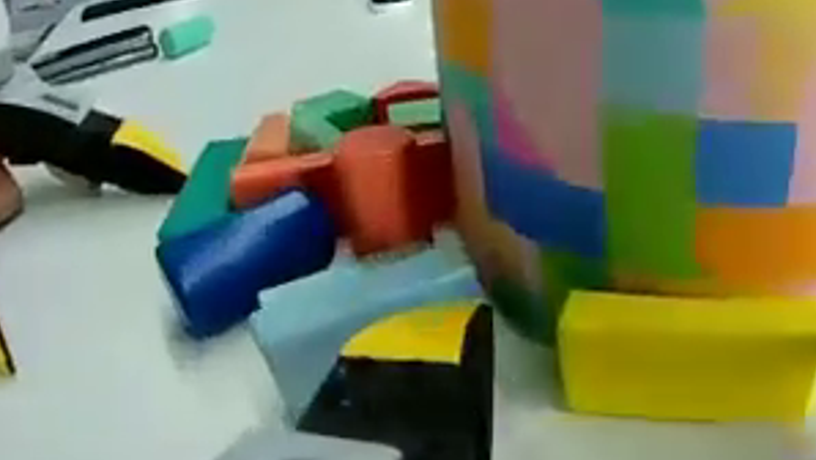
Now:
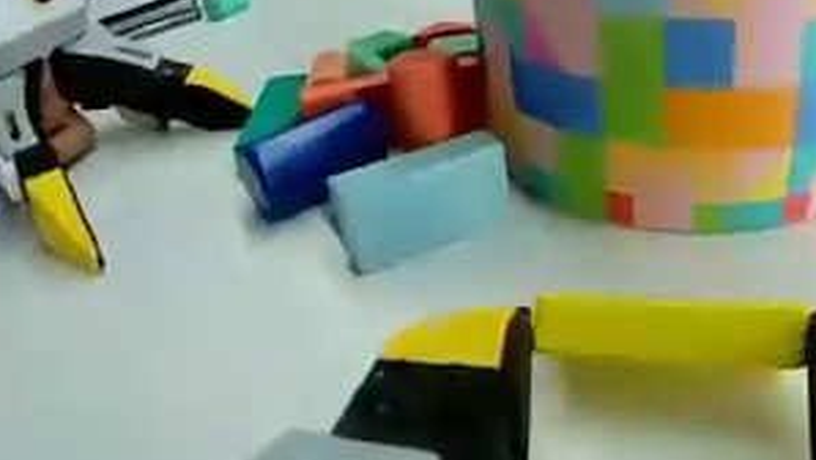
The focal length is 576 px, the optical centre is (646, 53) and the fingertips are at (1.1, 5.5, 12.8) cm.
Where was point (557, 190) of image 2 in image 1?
[542, 316]
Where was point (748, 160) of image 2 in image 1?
[802, 289]
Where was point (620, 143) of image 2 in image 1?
[629, 271]
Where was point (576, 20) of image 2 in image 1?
[572, 113]
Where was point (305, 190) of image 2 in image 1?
[233, 305]
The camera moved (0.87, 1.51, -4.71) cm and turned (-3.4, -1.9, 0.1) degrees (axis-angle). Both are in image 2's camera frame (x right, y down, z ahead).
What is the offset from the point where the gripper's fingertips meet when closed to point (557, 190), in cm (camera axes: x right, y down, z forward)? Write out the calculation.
In image 1: (542, 316)
Lens distortion: too large to triangulate
Depth ≈ 19.5 cm
Right of the camera ≈ -3.1 cm
Down from the camera ≈ 4.8 cm
Offset = (right, down, depth) − fingertips = (-3.1, 4.8, 19.5) − (1.1, 5.5, 12.8) = (-4.2, -0.7, 6.7) cm
If I closed now, would that point be between the fingertips? no
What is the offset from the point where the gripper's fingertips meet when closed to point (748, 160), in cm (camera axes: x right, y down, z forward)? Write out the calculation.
In image 1: (802, 289)
Lens distortion: too large to triangulate
Depth ≈ 17.3 cm
Right of the camera = (x − centre x) × depth / focal length = (748 − 646) × 17.3 / 576 = 3.1 cm
Down from the camera = (y − centre y) × depth / focal length = (160 − 53) × 17.3 / 576 = 3.2 cm
Offset = (right, down, depth) − fingertips = (3.1, 3.2, 17.3) − (1.1, 5.5, 12.8) = (2.0, -2.3, 4.5) cm
If I closed now, would that point be between the fingertips? no
